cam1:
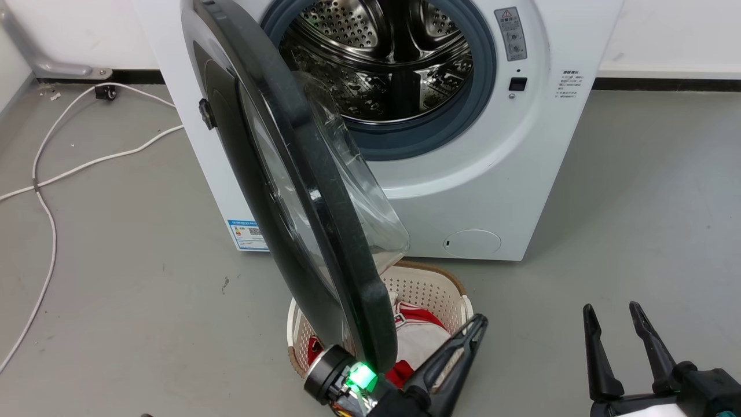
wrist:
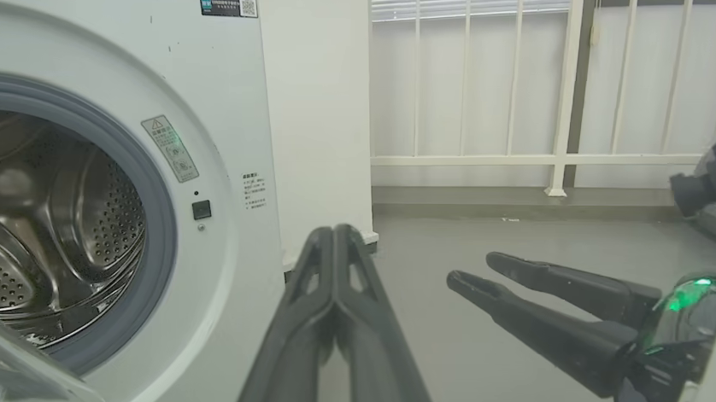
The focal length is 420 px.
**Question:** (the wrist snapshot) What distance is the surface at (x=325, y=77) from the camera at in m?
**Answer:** 1.2

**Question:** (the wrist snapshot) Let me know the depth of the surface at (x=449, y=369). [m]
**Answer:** 0.9

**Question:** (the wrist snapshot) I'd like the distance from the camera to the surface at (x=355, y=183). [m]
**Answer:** 1.4

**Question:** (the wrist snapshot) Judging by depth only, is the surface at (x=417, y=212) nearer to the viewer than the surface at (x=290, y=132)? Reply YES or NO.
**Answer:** NO

